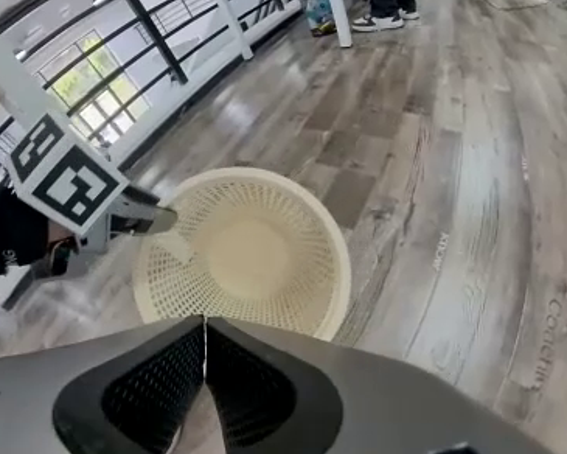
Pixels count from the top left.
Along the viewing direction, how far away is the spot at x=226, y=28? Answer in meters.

About 1.324m

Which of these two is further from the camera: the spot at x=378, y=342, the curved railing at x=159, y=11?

The curved railing at x=159, y=11

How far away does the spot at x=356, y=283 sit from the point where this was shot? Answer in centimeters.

About 50.3cm

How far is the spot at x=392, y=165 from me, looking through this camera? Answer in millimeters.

About 637mm

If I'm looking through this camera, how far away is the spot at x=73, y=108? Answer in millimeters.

About 765mm

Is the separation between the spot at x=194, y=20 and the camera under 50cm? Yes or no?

No

